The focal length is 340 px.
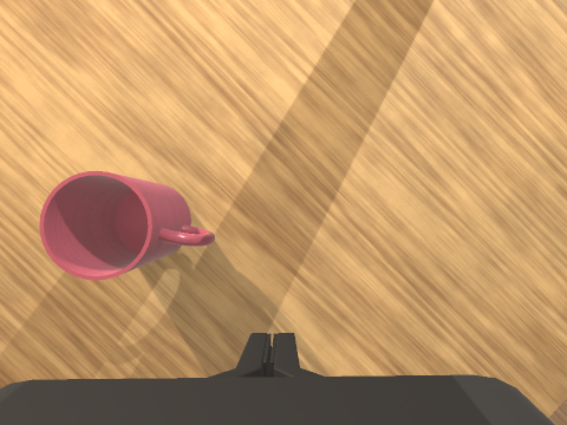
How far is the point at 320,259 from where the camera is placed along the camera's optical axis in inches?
14.40

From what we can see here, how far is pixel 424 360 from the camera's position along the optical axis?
36.8cm

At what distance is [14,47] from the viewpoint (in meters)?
0.36

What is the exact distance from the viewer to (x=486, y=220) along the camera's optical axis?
368 mm

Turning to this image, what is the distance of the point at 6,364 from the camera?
36.2 centimetres

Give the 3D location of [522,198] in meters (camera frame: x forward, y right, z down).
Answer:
(0.368, 0.269, -0.015)

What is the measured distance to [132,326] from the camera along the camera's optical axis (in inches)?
14.32

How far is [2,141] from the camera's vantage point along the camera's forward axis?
360mm

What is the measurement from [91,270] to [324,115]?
0.863 ft

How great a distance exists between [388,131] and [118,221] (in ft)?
0.99

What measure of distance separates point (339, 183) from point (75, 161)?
0.917 ft

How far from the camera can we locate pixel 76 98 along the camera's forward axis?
36.1cm

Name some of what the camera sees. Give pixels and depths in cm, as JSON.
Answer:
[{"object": "mug", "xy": [115, 224], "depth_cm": 35.7}]

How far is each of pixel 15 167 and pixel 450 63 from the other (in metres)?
0.48

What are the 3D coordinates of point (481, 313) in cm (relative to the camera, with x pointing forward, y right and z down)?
(36.9, 22.2, 11.3)
